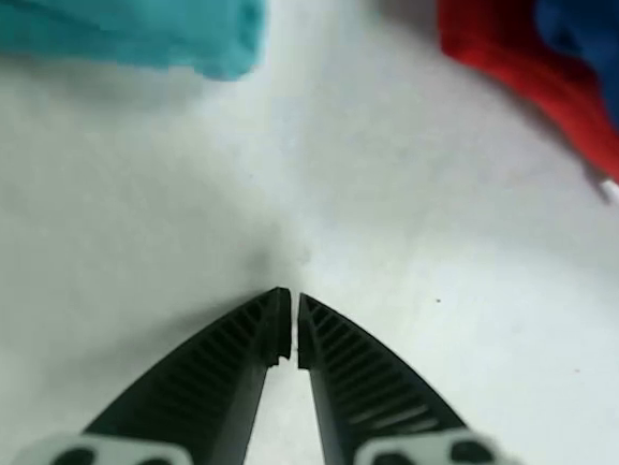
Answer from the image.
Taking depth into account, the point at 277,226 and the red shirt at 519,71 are 6.4 centimetres apart.
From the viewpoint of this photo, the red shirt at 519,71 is 10.0 centimetres away.
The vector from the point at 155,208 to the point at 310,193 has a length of 3.8 centimetres.
